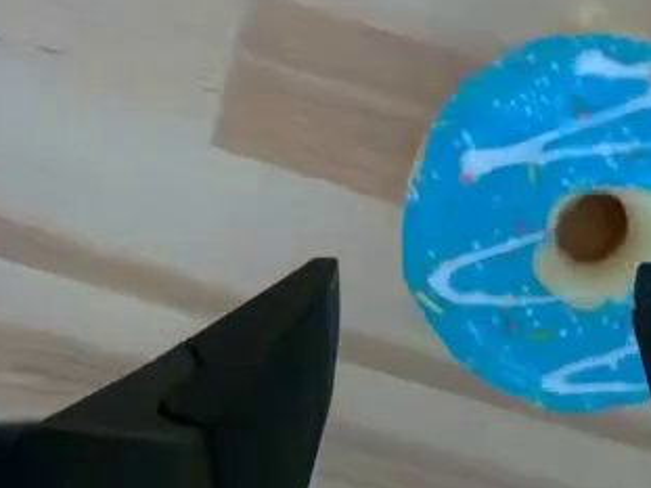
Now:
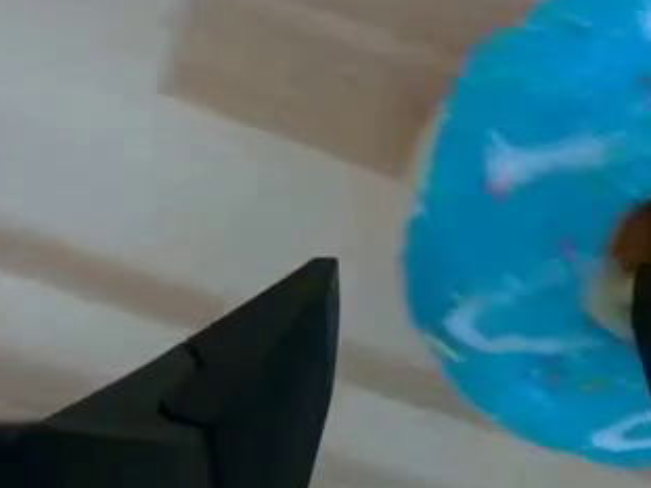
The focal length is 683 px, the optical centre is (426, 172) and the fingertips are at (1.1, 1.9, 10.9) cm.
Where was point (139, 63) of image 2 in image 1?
[193, 124]
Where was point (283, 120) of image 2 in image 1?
[305, 161]
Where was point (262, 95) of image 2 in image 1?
[287, 143]
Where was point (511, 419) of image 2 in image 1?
[477, 364]
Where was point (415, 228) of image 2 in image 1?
[408, 212]
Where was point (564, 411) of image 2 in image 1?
[518, 356]
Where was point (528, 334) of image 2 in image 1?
[489, 290]
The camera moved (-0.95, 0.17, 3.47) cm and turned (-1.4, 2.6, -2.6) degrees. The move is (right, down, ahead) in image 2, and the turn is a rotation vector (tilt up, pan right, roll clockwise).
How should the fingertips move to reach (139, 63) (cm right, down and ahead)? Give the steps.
Match in image 1: (193, 124)
Lens distortion: small
With the camera's turn undone = (193, 124) rotated by (1.4, -2.6, 2.6) degrees = (160, 95)
Shift in y = 95 - 63 = 32 px
Pixels from centre = 95 - 172 = -77 px
Depth = (focal length · move down - pixels from centre · move ahead) / shift = (683 · 0.17 - (-77) · 3.47) / 32 = (116.11 - (-267.19)) / 32 = 383.3 / 32 = 12.0 cm
Right of the camera = (x - centre x) · depth / focal length = (139 - 426) · 12.0 / 683 = -5.0 cm
Down from the camera = (y - centre y) · depth / focal length = (63 - 172) · 12.0 / 683 = -1.9 cm
Offset = (right, down, depth) - fingertips = (-5.0, -1.9, 12.0) - (1.1, 1.9, 10.9) = (-6.1, -3.8, 1.1) cm
Would the fingertips close on that exact spot? no
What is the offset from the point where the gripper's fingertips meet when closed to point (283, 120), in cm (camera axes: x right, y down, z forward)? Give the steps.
Match in image 1: (305, 161)
Lens distortion: small
With the camera's turn undone = (305, 161) rotated by (1.4, -2.6, 2.6) degrees = (274, 138)
Shift in y = 138 - 120 = 18 px
Pixels from centre = 138 - 172 = -34 px
Depth = (focal length · move down - pixels from centre · move ahead) / shift = (683 · 0.17 - (-34) · 3.47) / 18 = (116.11 - (-117.98)) / 18 = 234.09 / 18 = 13.0 cm
Right of the camera = (x - centre x) · depth / focal length = (283 - 426) · 13.0 / 683 = -2.7 cm
Down from the camera = (y - centre y) · depth / focal length = (120 - 172) · 13.0 / 683 = -1.0 cm
Offset = (right, down, depth) - fingertips = (-2.7, -1.0, 13.0) - (1.1, 1.9, 10.9) = (-3.8, -2.9, 2.1) cm
Would the fingertips close on that exact spot? no
